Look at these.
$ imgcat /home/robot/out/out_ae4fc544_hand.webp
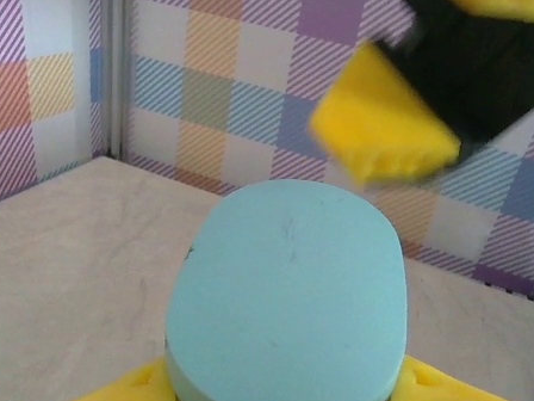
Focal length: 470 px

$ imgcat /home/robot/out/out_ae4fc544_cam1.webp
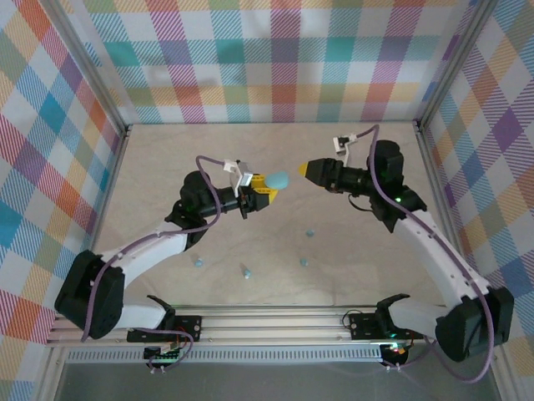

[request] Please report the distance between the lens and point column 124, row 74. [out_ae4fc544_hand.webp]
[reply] ~79.3 centimeters.
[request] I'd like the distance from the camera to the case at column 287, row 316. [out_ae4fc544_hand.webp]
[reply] ~7.1 centimeters.
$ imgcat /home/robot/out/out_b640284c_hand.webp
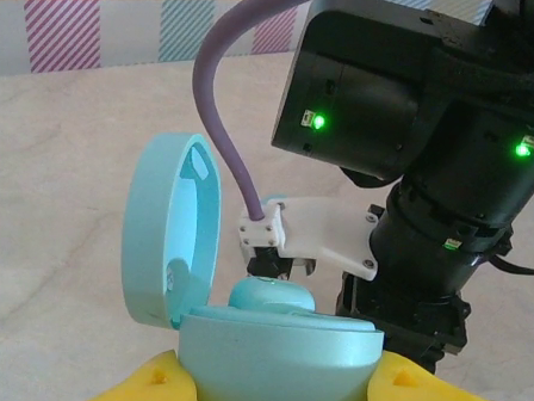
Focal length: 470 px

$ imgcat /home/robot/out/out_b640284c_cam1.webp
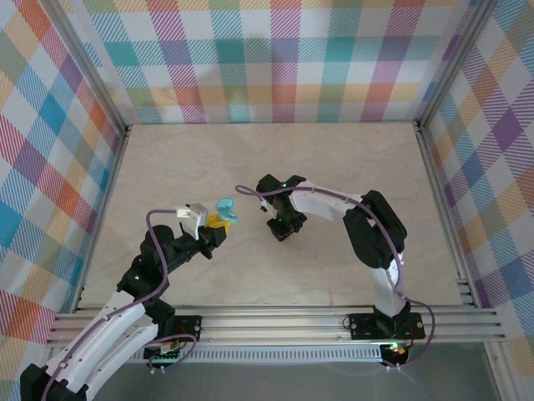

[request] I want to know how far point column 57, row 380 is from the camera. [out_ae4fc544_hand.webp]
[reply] ~39.1 centimeters.
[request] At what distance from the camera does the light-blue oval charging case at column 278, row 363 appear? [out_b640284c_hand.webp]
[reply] ~7.3 centimeters.
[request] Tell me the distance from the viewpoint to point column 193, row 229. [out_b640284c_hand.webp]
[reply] ~12.3 centimeters.
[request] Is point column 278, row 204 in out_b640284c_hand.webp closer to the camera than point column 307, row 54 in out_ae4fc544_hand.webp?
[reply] Yes.
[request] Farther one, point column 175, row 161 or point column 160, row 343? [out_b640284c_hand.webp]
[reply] Point column 160, row 343.
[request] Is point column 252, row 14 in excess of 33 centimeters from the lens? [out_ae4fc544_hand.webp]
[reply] Yes.
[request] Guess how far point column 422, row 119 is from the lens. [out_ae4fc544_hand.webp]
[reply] ~17.4 centimeters.
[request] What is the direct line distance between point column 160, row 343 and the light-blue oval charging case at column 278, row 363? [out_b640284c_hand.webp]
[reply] ~26.9 centimeters.
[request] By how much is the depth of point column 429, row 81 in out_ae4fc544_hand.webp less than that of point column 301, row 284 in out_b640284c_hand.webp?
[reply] 20.1 centimeters.
